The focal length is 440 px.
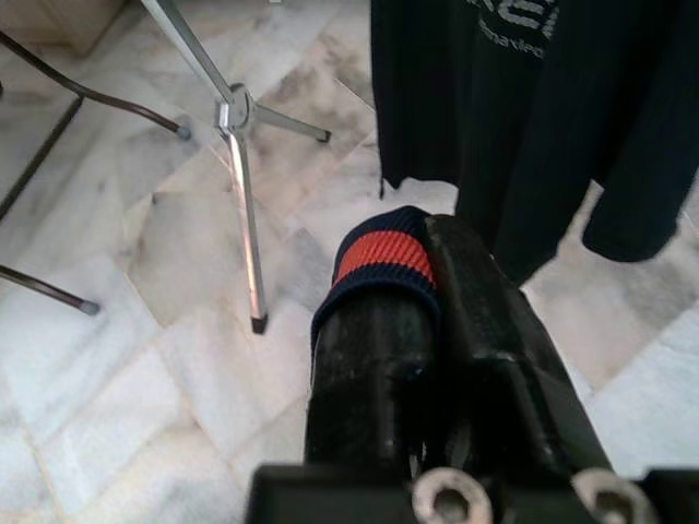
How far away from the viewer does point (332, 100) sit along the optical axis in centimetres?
104.4

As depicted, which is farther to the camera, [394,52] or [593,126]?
[394,52]

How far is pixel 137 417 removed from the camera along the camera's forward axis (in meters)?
0.755

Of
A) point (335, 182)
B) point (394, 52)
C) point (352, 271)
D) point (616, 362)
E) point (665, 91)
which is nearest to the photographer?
point (352, 271)

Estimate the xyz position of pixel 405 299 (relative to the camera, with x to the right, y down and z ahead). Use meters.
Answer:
(0.008, 0.006, 0.062)

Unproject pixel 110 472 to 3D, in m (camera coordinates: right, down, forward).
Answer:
(-0.391, 0.347, 0.718)

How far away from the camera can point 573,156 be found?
30.6 centimetres

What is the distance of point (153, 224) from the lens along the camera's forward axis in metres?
0.938

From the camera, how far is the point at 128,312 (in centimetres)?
85.1

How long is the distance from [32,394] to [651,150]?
0.983 metres

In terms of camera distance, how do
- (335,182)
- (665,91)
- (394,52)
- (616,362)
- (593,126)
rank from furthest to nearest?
(335,182) → (616,362) → (394,52) → (593,126) → (665,91)

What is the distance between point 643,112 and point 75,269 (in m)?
0.992

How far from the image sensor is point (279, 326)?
0.793 metres

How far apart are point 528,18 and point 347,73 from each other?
2.791 feet

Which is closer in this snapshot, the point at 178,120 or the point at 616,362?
the point at 616,362

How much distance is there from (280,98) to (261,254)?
43.4 cm

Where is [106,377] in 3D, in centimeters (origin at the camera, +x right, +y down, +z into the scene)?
(-44.3, 21.3, 79.8)

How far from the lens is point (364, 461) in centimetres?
6.2

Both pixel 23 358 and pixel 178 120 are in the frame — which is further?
pixel 178 120

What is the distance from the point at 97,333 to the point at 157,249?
196 millimetres

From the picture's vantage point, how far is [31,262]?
924 mm

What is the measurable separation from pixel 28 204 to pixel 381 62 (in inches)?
36.47

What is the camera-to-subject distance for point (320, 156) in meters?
0.965
